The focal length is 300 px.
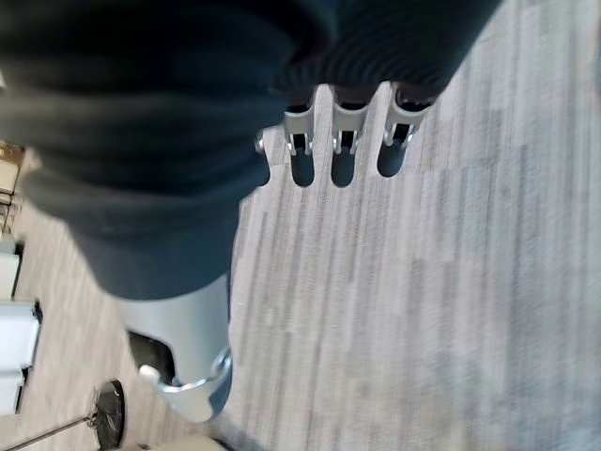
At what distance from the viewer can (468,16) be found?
0.199ft

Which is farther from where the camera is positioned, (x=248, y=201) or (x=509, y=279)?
(x=248, y=201)

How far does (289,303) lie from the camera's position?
0.87m

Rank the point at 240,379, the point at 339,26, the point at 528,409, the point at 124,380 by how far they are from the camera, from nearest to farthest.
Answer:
the point at 339,26
the point at 528,409
the point at 240,379
the point at 124,380

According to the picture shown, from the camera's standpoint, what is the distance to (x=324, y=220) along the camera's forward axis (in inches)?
33.14

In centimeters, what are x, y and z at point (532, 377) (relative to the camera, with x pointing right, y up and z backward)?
(41.3, -23.2, -49.8)

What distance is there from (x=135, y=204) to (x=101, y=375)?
2010mm

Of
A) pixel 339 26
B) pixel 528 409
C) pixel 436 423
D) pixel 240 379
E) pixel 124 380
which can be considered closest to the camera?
pixel 339 26

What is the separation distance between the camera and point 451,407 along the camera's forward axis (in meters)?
0.57

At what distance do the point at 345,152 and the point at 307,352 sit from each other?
2.398ft

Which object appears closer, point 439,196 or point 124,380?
point 439,196

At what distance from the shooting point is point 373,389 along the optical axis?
66.7 cm

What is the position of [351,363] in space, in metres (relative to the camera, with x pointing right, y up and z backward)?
(0.154, -0.296, -0.712)

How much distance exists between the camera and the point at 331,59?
0.07 m

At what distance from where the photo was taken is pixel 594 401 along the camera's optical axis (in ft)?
1.45

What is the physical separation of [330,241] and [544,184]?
0.46m

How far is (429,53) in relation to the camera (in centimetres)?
6.9

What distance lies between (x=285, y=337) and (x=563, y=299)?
2.025 ft

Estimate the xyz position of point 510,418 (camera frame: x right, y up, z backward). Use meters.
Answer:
(0.382, -0.306, -0.506)

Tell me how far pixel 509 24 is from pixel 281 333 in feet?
2.99

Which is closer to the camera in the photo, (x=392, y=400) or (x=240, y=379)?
(x=392, y=400)

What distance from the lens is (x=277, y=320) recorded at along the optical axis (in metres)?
0.89
